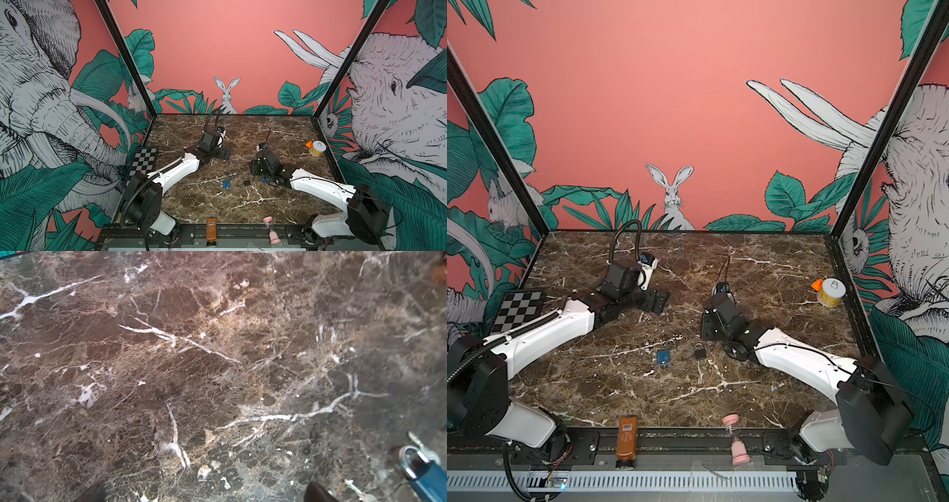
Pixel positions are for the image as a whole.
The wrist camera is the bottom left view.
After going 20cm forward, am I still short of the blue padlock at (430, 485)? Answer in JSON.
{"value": false}
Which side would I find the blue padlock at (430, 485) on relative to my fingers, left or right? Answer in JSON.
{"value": "right"}
